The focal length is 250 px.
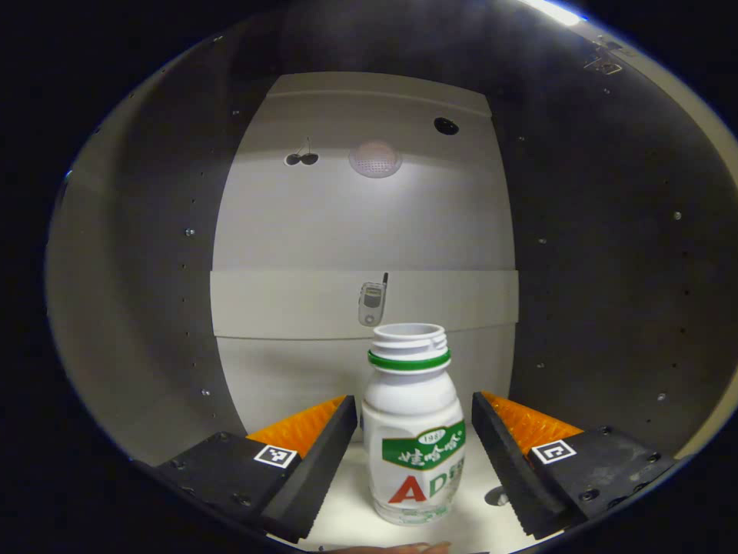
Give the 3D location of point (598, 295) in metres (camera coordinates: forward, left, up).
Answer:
(0.150, -0.205, -0.019)

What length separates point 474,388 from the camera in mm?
264

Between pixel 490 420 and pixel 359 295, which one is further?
pixel 359 295

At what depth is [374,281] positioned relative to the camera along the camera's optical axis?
25.2cm

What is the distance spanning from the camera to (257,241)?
0.246 metres

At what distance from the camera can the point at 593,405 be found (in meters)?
0.129

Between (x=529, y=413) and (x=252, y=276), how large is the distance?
26.0 centimetres

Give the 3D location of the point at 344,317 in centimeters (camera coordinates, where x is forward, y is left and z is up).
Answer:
(24.5, 2.5, -4.6)

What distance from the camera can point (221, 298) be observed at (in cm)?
22.8

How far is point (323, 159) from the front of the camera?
261mm

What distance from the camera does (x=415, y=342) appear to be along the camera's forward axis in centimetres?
10.0

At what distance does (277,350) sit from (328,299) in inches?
3.27

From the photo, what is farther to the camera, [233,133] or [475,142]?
[475,142]

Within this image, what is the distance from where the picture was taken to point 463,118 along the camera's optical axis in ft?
0.953

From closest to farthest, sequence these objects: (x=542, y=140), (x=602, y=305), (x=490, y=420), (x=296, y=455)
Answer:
(x=296, y=455) < (x=490, y=420) < (x=602, y=305) < (x=542, y=140)

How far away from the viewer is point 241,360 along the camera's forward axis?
0.229 metres

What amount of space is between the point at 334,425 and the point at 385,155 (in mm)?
307

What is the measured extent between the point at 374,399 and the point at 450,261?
20.8cm

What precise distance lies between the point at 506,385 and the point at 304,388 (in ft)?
0.860

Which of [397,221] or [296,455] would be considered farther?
[397,221]

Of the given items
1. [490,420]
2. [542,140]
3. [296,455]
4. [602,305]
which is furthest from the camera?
[542,140]

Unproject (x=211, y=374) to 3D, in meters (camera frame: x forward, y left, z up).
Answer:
(0.198, 0.168, -0.110)

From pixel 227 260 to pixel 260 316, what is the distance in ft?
0.258
